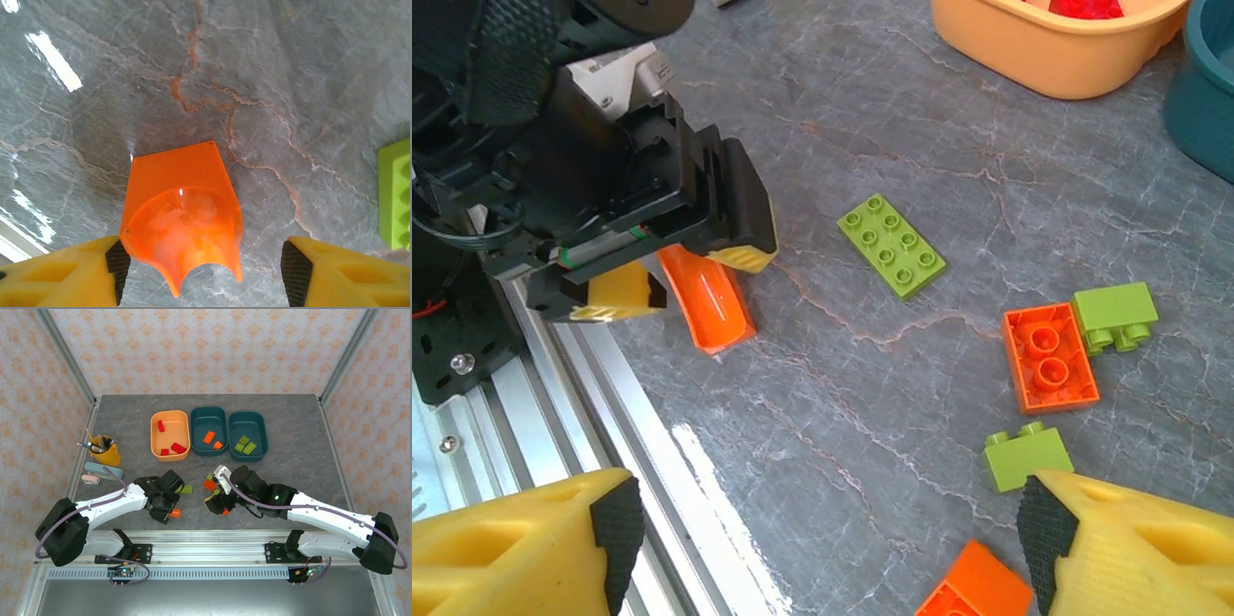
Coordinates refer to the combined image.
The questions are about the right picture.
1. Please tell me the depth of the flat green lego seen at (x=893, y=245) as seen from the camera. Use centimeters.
29
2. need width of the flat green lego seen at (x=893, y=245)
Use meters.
0.03
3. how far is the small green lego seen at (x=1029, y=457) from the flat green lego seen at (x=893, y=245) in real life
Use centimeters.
13
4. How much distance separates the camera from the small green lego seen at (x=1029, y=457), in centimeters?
21
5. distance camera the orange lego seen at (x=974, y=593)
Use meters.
0.20
